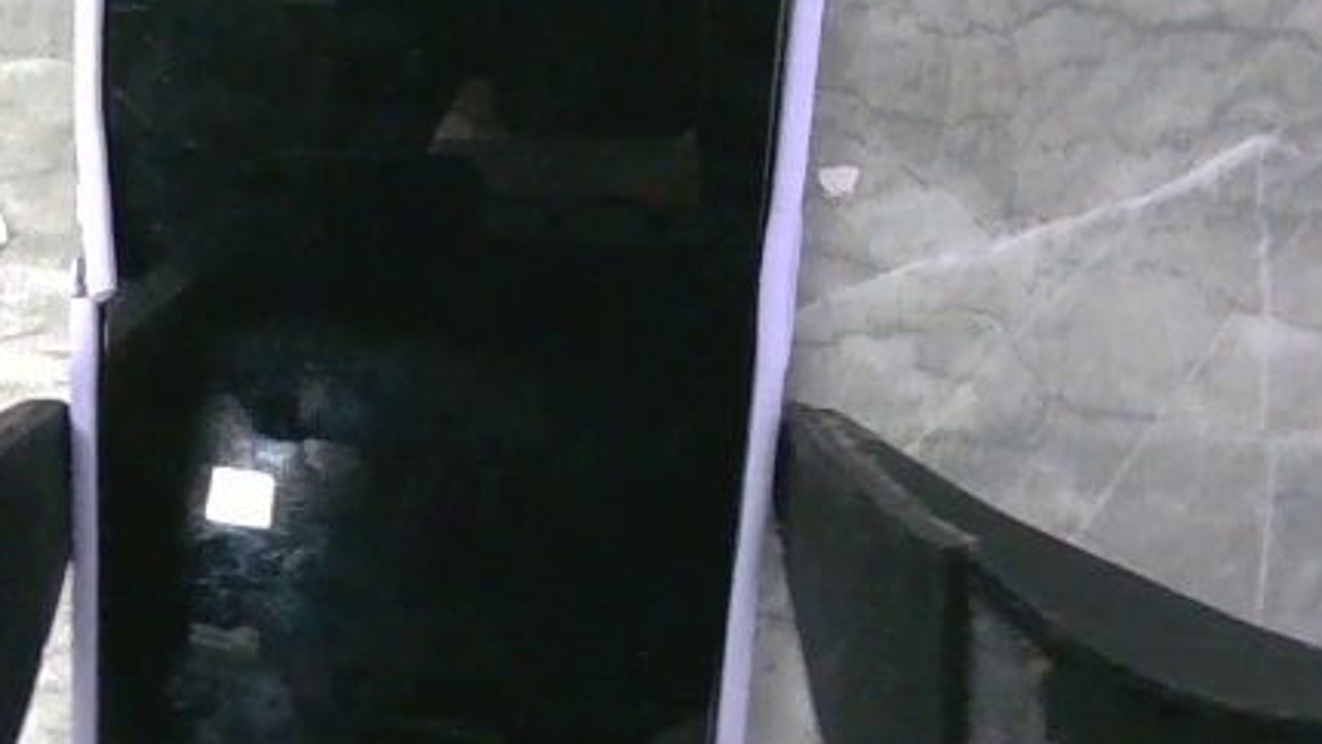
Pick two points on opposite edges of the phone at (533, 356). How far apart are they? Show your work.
True size ≈ 7.7 cm
Endpoints: (76, 347), (786, 362)
Size in pixels = √((786 - 76)² + (362 - 347)²) = 710 px
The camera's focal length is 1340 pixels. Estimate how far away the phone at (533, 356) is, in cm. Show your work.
Distance from the camera = focal length · true size / size in pixels = 1340 · 7.7 / 710 = 14.5 cm
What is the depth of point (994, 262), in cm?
14.8
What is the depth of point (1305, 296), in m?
0.15
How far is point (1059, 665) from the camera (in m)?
0.08
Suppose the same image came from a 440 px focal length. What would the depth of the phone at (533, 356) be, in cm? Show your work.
Distance from the camera = focal length · true size / size in pixels = 440 · 7.7 / 710 = 4.8 cm
